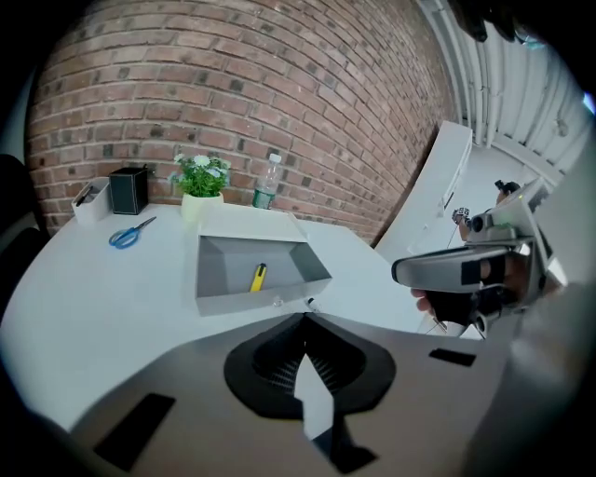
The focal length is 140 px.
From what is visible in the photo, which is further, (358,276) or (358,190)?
(358,190)

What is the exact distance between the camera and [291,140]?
446mm

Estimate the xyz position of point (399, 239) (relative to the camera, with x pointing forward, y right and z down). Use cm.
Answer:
(104.1, 84.0, -0.7)

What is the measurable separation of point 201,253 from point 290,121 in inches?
19.48

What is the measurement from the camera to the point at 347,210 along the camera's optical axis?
2.698 ft

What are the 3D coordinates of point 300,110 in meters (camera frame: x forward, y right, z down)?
(0.388, 0.001, -0.457)

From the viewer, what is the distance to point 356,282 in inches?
15.59

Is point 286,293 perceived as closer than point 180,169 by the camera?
Yes

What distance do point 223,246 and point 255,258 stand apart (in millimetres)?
76

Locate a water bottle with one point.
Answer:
(267, 181)

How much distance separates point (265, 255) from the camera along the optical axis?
13.18 inches

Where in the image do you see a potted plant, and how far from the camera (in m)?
(200,177), 0.293 m

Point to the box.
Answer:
(219, 279)

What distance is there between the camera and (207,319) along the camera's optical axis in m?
0.173

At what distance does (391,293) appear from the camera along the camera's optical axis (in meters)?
0.408

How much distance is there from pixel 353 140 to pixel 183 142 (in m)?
0.666

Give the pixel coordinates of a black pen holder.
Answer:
(128, 189)

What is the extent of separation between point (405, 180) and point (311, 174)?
0.919m

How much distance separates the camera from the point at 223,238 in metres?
0.258

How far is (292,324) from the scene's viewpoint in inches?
3.48

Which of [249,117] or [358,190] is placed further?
[358,190]
